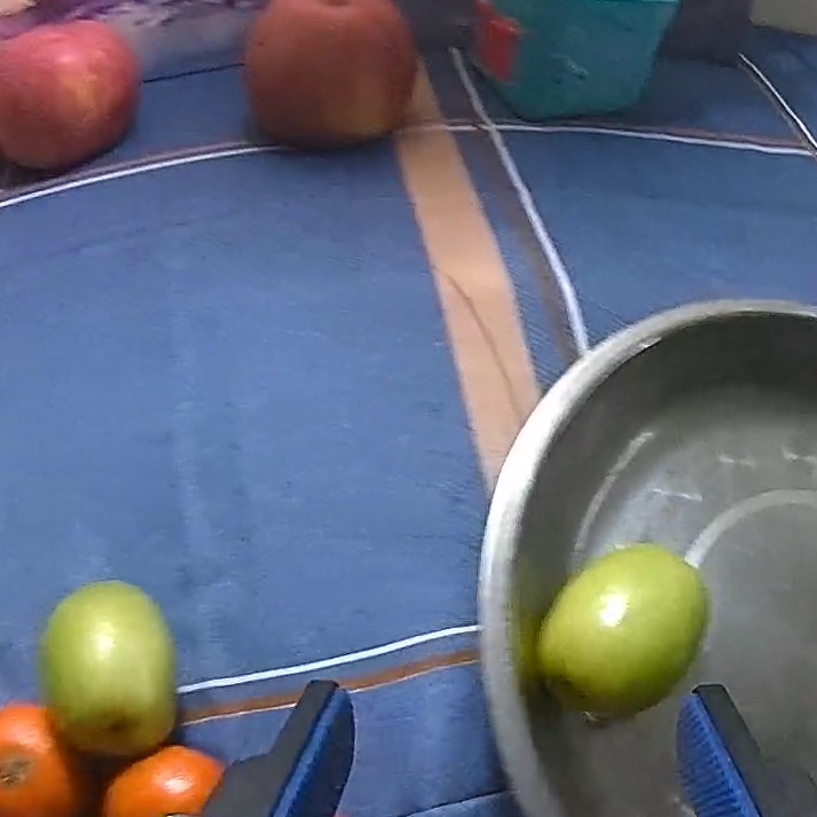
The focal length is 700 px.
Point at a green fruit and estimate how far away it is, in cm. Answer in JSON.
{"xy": [626, 626], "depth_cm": 16.7}
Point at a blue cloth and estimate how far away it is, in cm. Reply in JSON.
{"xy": [181, 368], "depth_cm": 21.2}
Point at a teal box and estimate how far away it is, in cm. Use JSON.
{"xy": [568, 37], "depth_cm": 26.0}
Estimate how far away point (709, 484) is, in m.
0.228
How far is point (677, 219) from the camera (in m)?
0.281
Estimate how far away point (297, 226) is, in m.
0.244
